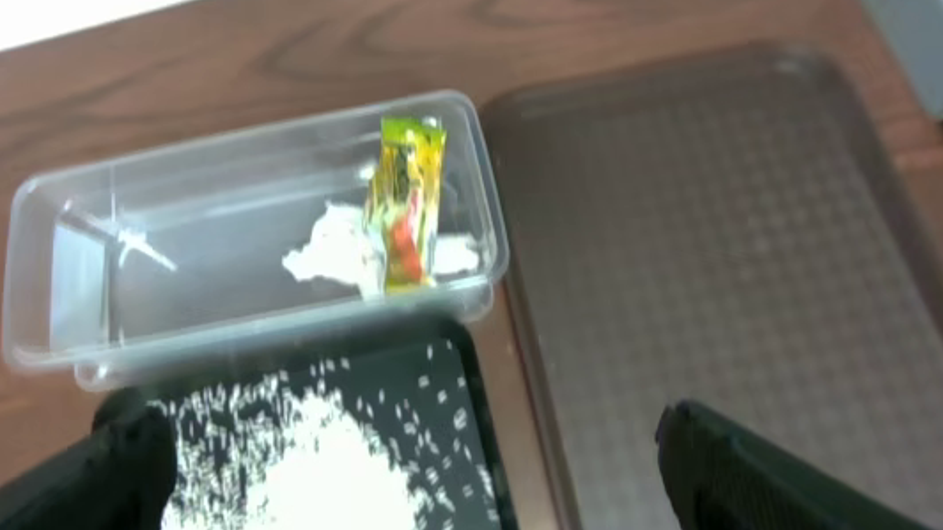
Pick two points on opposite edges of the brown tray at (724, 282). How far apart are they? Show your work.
Physical size ≈ 30.4 cm
Edge pixels: (525, 357), (941, 278)
Size in the image = √((941 - 525)² + (357 - 278)²) = 423 px
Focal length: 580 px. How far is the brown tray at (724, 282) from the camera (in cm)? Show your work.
Depth = focal length · physical size / size in the image = 580 · 30.4 / 423 = 41.7 cm
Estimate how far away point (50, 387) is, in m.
0.448
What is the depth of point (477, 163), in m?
0.361
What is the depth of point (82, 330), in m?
0.416
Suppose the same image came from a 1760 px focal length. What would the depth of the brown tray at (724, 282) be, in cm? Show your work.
Depth = focal length · physical size / size in the image = 1760 · 30.4 / 423 = 126.5 cm
